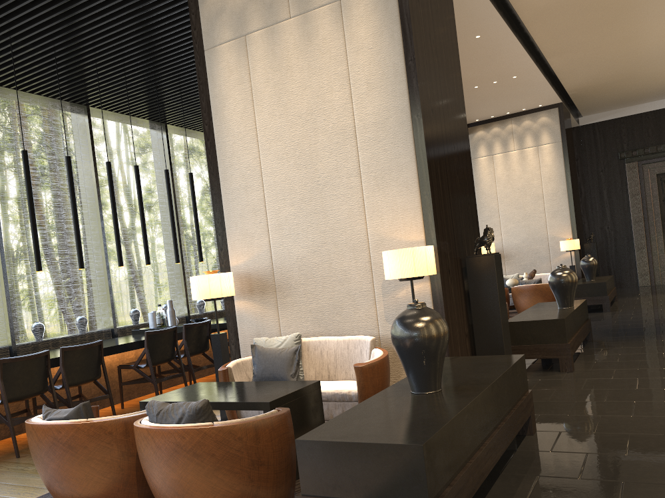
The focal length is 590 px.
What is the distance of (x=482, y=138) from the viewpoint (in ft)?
43.4

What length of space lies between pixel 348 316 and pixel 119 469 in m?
2.30

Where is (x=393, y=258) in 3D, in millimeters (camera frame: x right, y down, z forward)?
(428, 67, 4162)

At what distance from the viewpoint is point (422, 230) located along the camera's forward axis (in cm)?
455

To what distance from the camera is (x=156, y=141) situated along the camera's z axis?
32.1 ft

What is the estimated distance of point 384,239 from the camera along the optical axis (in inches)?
185

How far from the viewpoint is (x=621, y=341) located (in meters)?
6.91

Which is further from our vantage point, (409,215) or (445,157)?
(445,157)

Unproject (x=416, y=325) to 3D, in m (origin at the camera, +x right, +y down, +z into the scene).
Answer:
(0.43, 0.39, 2.99)

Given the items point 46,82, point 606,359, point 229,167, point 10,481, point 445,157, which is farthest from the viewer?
point 46,82

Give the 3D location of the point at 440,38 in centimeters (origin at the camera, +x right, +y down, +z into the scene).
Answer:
(93, -180, 516)

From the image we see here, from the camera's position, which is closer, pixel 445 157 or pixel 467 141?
pixel 445 157

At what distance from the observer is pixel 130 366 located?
629cm

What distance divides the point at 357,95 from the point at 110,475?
329cm

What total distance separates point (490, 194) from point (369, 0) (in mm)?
9049

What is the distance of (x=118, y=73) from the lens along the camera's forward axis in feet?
24.0

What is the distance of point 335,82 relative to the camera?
489cm

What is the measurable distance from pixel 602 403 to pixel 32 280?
6.55 m

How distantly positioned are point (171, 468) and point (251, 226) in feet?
9.78

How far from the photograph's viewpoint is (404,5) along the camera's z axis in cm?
459

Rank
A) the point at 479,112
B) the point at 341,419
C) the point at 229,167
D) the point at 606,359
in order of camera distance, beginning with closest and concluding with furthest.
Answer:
the point at 341,419
the point at 229,167
the point at 606,359
the point at 479,112

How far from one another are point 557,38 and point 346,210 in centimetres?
622

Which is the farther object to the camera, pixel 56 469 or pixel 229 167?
pixel 229 167
